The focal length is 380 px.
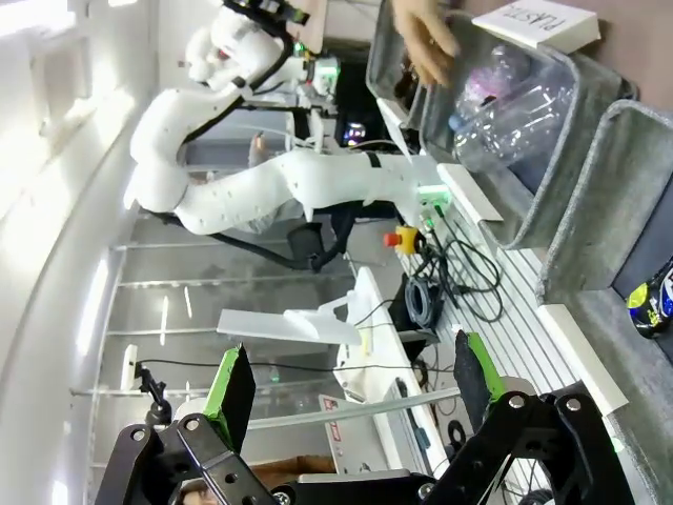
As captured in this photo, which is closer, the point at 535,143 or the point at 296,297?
the point at 535,143

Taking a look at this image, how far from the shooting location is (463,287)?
835 mm

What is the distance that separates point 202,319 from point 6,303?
5.380 feet

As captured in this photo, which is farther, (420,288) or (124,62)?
(124,62)

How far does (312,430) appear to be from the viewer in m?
2.39

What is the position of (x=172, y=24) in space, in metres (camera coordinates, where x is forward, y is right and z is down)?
(4.039, -2.155, -3.102)

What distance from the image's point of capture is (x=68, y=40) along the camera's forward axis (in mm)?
1988

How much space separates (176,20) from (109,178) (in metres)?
2.53

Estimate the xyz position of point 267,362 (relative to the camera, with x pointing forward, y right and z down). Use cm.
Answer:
(298.0, -55.7, 82.3)

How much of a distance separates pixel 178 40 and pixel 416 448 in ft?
17.50

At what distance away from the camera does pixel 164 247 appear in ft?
11.43

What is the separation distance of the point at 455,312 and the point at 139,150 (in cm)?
79.3

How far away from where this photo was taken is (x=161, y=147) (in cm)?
69.8

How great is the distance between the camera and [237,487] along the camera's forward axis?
74 mm

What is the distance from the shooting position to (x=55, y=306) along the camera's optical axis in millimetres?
2096

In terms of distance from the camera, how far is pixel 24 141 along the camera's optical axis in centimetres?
167.7

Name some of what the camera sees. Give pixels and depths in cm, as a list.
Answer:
- Pepsi can [653,299]: 24.3 cm

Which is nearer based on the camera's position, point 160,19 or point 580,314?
point 580,314
